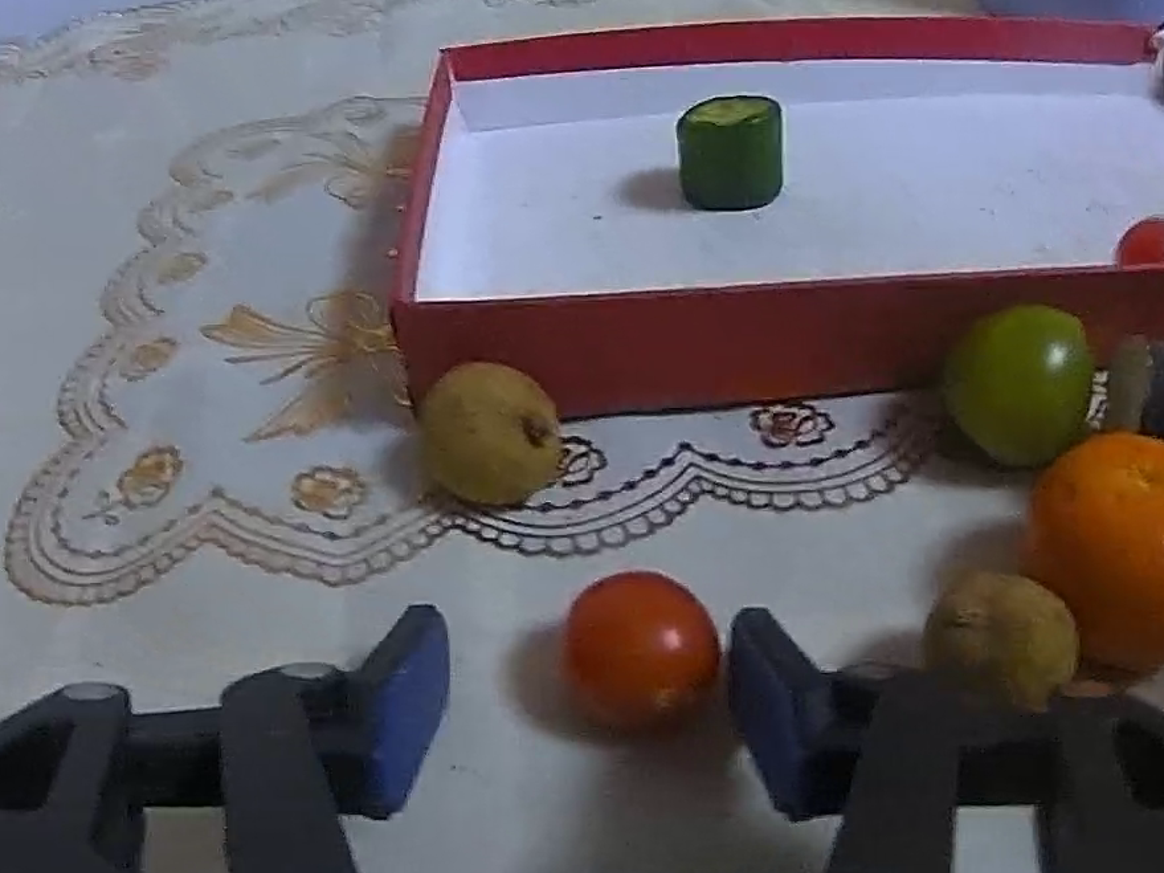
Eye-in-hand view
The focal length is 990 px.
Compared to 6cm, is the brownish-yellow fruit at (490, 425) wider?
A: No B: Yes
Answer: A
how far away is the red tomato at (637, 647) from the camera in this shot
A: 7.1cm B: 3.3cm C: 15.2cm
Answer: C
When you look at this picture and think about how far things are from the camera, which would you say is nearer, the brownish-yellow fruit at (490, 425) or the orange at (1131, 533)?
A: the brownish-yellow fruit B: the orange
Answer: B
Hey, how wide's the red tomato at (637, 647)?
A: 11.9cm B: 2.5cm C: 5.4cm D: 1.1cm
Answer: B
what depth is the red box at (968, 162) at
A: 32.8cm B: 14.9cm
Answer: A
